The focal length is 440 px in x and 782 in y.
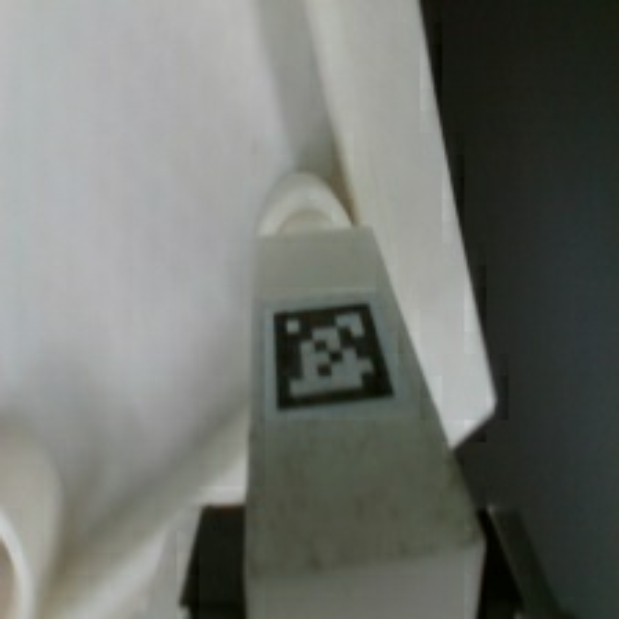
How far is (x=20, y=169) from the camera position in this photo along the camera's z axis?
5.43 inches

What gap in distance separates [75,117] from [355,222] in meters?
0.089

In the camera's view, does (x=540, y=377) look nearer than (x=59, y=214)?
No

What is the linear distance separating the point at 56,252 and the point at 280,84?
7.9cm

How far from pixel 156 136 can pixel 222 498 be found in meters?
0.068

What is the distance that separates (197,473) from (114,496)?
35 mm

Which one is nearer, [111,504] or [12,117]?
[12,117]

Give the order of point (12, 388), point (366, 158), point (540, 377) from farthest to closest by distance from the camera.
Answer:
1. point (540, 377)
2. point (12, 388)
3. point (366, 158)

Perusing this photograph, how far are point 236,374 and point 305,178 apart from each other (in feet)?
0.156

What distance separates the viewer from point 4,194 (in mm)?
138

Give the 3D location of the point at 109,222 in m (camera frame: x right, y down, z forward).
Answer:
(-0.067, -0.015, 0.143)

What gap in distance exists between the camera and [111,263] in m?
0.145

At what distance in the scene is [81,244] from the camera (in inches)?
5.62

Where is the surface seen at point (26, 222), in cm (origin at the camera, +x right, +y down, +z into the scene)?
(-9.2, -1.5, 14.0)

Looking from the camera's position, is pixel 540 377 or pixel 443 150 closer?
pixel 443 150

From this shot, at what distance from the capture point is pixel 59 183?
0.140 m

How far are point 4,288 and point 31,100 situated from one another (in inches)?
1.42

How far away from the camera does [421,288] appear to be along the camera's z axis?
0.131 metres

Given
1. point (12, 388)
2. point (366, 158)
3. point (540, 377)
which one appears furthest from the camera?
point (540, 377)

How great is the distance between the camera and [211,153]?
143 mm

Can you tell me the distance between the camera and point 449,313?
13.3cm

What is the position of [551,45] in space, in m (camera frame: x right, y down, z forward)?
(0.082, -0.051, 0.152)

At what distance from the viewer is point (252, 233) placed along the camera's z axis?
0.148m
